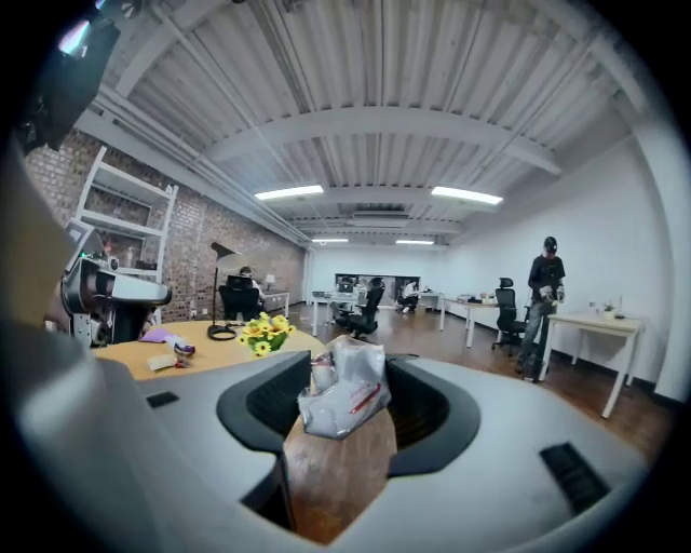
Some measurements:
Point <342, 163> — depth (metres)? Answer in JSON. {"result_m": 2.537}
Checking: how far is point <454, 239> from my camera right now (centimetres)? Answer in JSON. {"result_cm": 488.7}
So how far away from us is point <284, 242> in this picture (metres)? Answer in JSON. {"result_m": 5.585}
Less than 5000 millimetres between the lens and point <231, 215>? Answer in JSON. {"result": true}
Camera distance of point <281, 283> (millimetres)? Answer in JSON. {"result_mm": 5448}
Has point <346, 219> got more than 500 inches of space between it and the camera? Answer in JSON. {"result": false}
